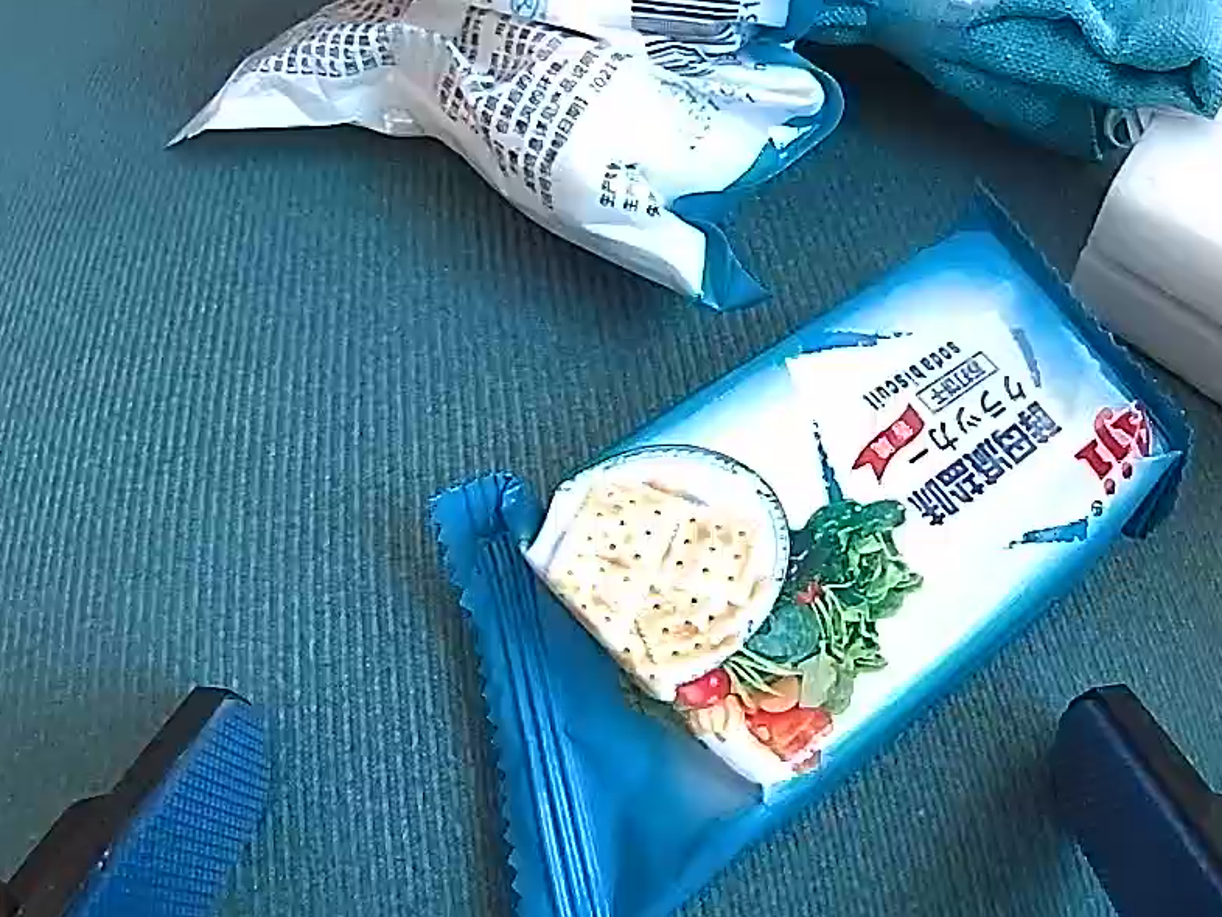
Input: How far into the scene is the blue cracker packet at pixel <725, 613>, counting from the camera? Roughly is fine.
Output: 10 centimeters
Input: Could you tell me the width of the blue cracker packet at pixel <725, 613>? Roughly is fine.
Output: 5 centimeters
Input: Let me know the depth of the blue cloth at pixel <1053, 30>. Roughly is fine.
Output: 14 centimeters
